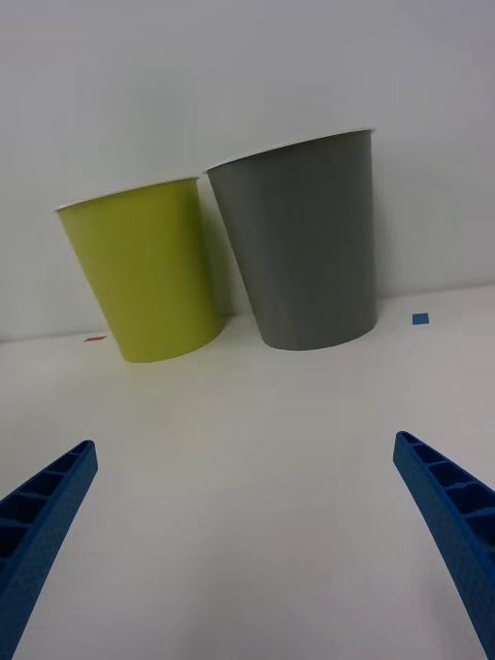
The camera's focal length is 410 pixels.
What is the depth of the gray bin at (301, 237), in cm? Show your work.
Physical span ≈ 22.6 cm
Opposite edges: (288, 146), (331, 344)
Span in the image = √((331 − 288)² + (344 − 146)²) = 203 px
Depth = focal length × physical span / span in the image = 410 × 22.6 / 203 = 45.6 cm
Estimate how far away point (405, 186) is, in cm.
54.5
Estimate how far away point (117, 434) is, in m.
0.401
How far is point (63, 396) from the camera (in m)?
0.526
